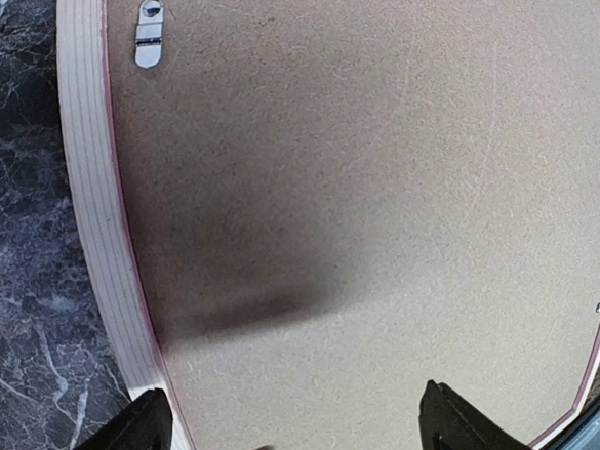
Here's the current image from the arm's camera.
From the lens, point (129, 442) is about 6 cm away.
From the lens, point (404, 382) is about 14 cm away.
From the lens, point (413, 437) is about 16 cm away.
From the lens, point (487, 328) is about 15 cm away.
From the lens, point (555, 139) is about 15 cm away.
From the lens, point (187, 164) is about 10 cm away.
